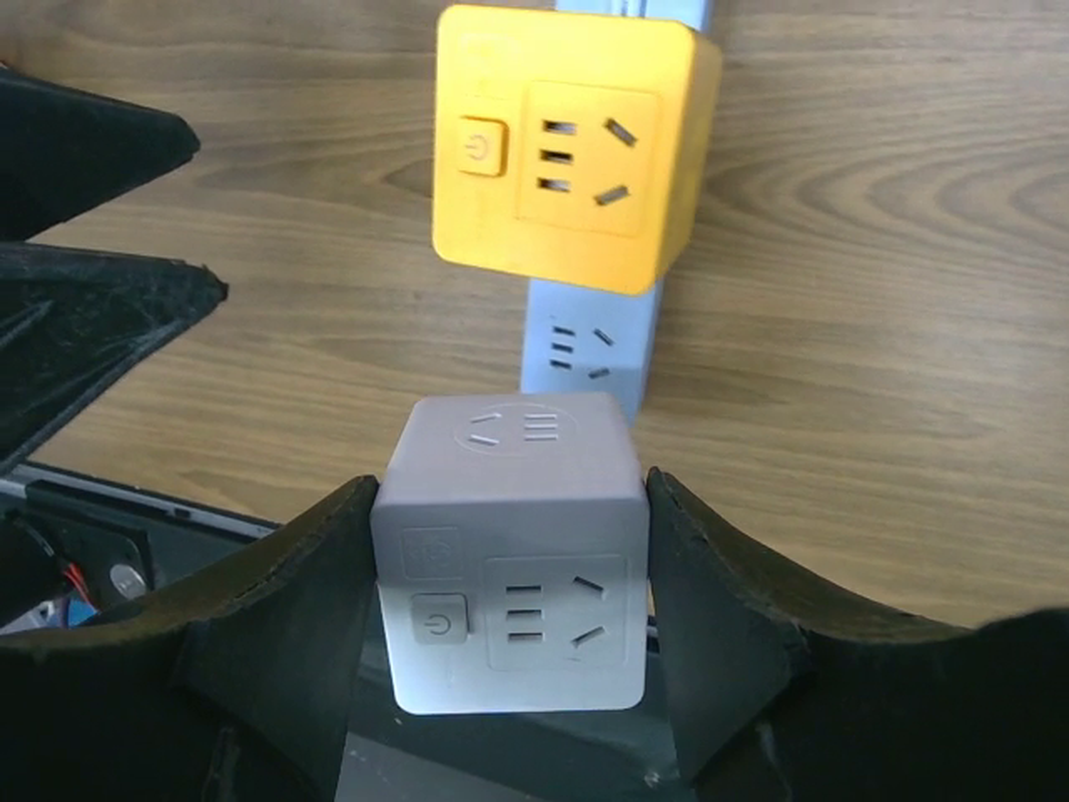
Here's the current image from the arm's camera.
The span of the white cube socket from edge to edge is 5.6 cm.
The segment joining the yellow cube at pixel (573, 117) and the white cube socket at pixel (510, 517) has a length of 8.8 cm.
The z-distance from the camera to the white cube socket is 13.4 cm.
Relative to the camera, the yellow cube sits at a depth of 14.6 cm.
